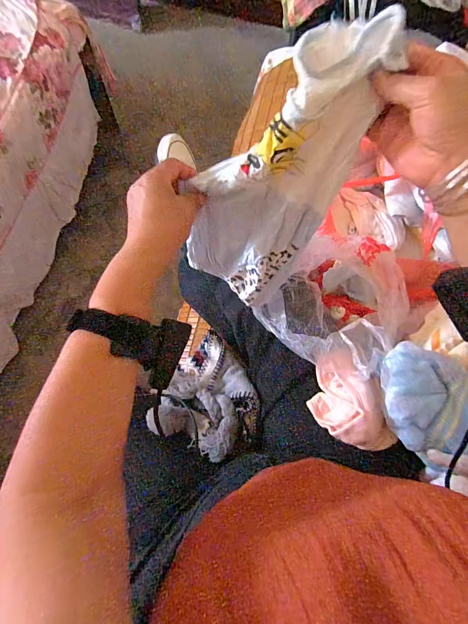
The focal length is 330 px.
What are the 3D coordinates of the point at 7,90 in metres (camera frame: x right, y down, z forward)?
(-0.661, -0.648, 0.958)

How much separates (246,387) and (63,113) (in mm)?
1181

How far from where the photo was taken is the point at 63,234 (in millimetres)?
1306

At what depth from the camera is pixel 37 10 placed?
1.060 metres

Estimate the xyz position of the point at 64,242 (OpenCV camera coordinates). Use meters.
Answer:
(-0.681, -0.280, 1.317)

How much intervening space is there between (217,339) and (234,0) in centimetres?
228.8

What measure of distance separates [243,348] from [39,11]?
130.6 centimetres

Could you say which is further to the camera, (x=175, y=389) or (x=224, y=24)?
(x=224, y=24)

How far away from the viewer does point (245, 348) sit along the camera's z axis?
594 millimetres

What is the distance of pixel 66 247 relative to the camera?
1328mm

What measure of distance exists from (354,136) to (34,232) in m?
1.177

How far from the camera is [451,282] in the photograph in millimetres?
279

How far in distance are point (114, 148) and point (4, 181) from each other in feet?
2.156

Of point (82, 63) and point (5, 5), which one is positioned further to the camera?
point (82, 63)

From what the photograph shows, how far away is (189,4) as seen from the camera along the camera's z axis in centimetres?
197.7

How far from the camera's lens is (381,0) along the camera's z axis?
0.718 metres

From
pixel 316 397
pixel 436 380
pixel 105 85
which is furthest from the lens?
pixel 105 85

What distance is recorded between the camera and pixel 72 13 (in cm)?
111.7

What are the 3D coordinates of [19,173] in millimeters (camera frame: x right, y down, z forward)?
(-669, -429, 1020)

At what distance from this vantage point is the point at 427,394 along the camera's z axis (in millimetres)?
402

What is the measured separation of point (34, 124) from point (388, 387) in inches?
48.70

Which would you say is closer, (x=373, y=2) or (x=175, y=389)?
(x=175, y=389)

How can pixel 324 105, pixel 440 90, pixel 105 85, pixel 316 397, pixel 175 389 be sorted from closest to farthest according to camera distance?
pixel 440 90 < pixel 324 105 < pixel 316 397 < pixel 175 389 < pixel 105 85
